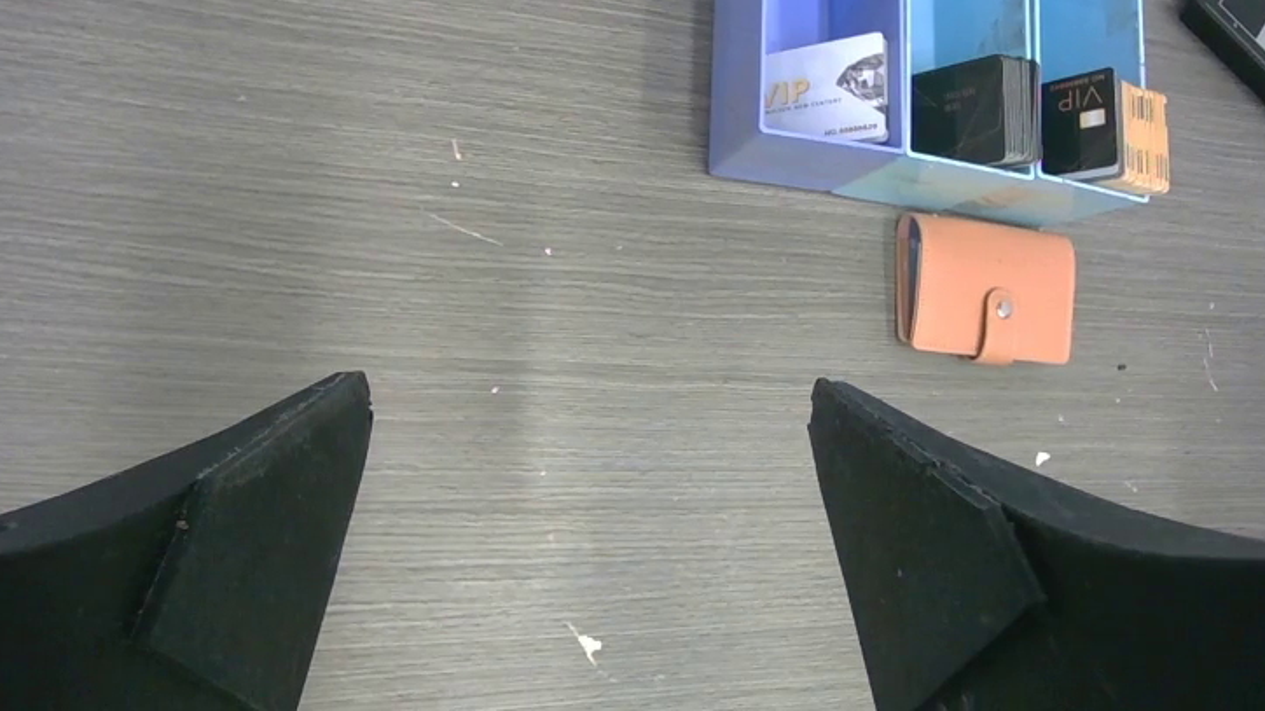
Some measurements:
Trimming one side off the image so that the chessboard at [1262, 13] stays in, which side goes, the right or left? Left.
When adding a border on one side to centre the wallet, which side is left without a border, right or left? Left.
